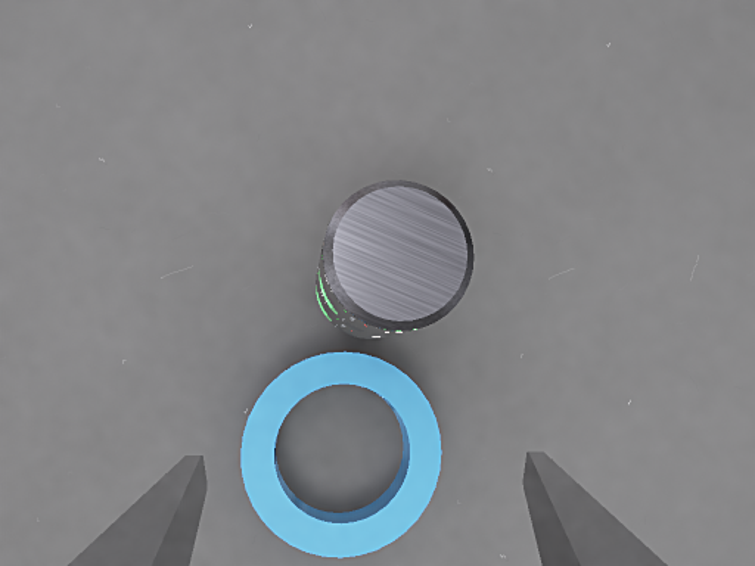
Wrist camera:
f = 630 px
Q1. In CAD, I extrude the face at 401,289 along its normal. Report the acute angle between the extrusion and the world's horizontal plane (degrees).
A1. 90°

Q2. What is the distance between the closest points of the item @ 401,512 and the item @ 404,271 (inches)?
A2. 0.4 inches

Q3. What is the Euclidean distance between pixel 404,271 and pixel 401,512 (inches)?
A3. 6.2 inches

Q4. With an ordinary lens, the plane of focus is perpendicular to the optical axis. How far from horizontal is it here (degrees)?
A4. 10°

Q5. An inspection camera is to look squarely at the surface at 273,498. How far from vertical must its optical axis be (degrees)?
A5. 0°

